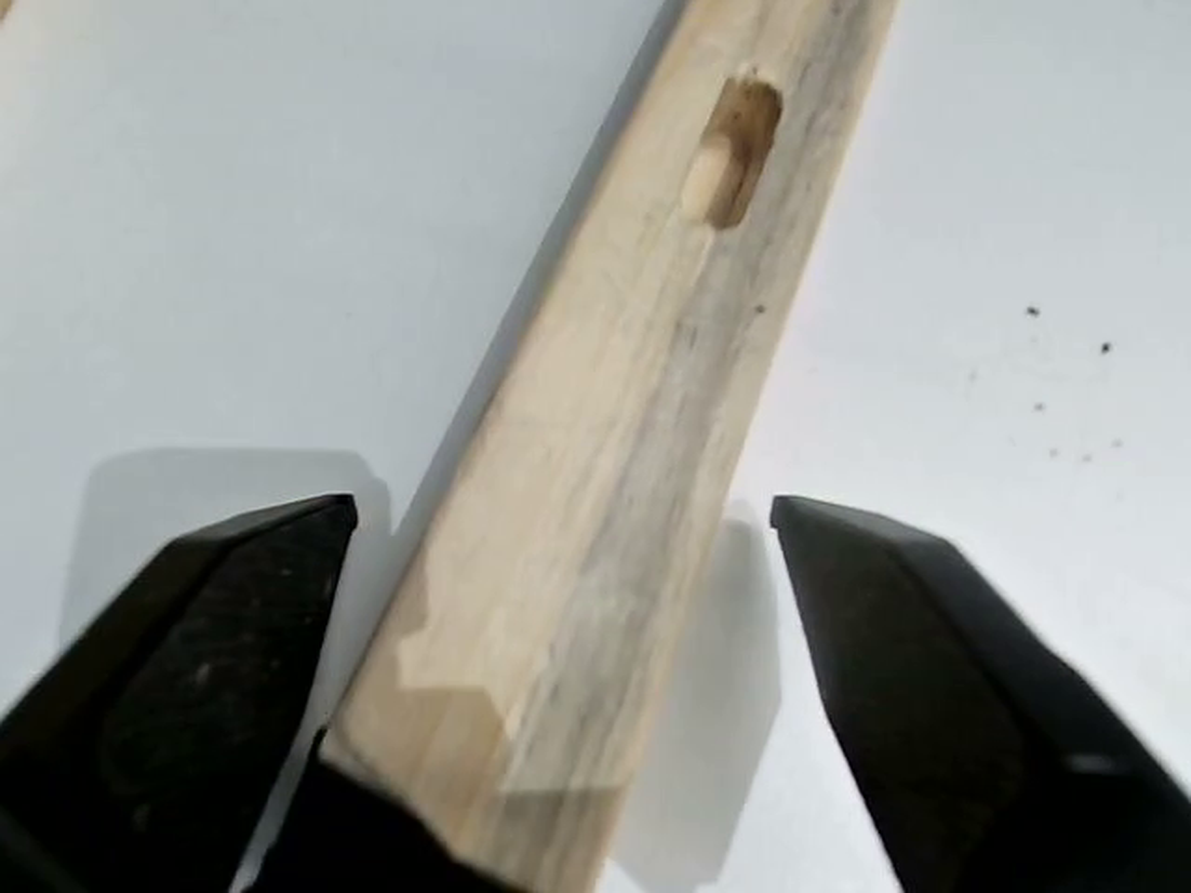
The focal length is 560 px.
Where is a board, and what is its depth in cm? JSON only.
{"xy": [497, 707], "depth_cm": 7.7}
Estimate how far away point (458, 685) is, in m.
0.078
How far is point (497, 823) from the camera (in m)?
0.073
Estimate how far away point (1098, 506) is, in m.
0.121
